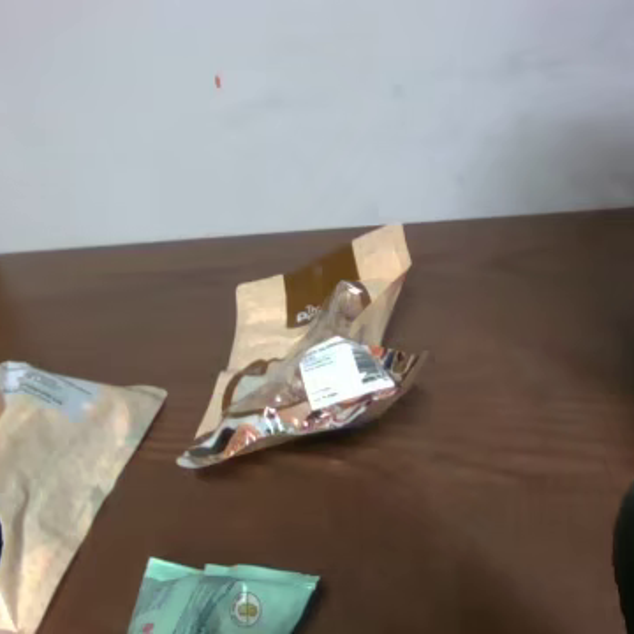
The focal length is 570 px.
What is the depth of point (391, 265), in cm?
43.3
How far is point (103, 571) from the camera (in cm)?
30.1
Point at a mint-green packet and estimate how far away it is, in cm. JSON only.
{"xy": [221, 599], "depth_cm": 23.3}
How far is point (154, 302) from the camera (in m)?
0.556
